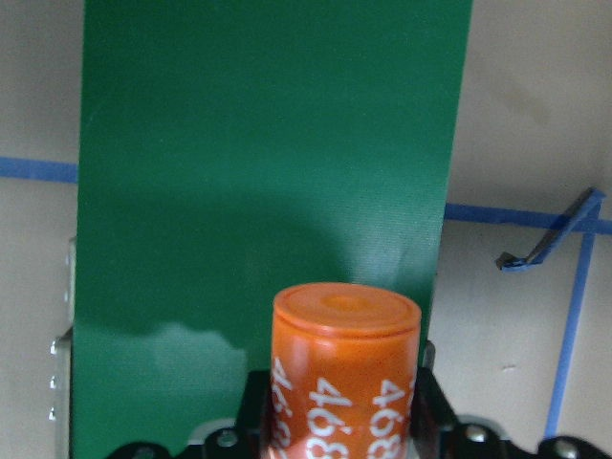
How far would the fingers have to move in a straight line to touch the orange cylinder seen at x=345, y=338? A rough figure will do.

2 in away.

